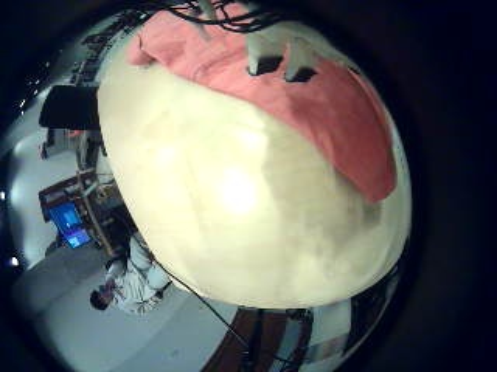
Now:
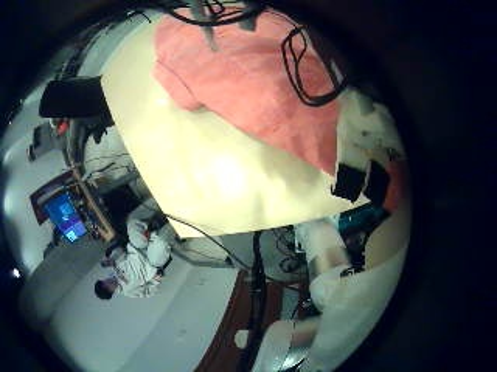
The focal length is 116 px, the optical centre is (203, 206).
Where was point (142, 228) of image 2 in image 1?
[144, 251]
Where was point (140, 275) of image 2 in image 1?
[138, 293]
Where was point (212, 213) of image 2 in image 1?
[209, 286]
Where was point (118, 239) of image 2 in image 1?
[121, 254]
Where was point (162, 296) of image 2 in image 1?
[157, 316]
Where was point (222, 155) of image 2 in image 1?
[230, 235]
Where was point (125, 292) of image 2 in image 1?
[120, 306]
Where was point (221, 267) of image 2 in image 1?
hidden
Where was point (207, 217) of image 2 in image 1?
[204, 287]
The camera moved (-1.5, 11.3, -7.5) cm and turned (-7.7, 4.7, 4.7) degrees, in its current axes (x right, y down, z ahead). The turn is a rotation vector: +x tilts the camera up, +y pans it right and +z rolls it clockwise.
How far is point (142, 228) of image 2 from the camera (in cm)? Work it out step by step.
Match in image 1: (144, 251)
Lens distortion: too large to triangulate
Estimated depth ≈ 101.1 cm
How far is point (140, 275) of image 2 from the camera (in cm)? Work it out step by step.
Match in image 1: (138, 293)
Lens distortion: too large to triangulate
Estimated depth ≈ 103.4 cm
